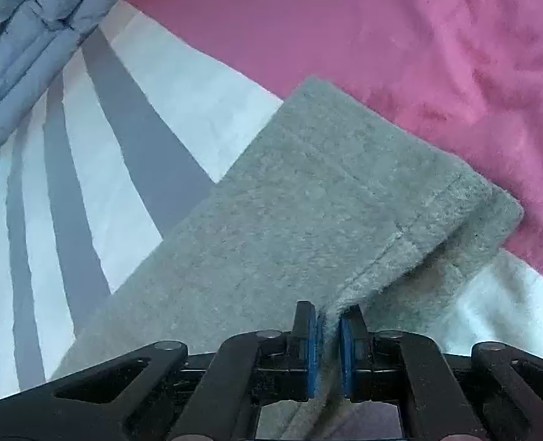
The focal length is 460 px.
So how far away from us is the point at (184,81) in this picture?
approximately 38.4 cm
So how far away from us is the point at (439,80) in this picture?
approximately 21.6 cm
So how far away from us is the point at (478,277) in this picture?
approximately 15.2 cm
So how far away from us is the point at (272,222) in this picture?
approximately 19.9 cm
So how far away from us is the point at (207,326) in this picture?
approximately 18.9 cm
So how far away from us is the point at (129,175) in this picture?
approximately 35.8 cm
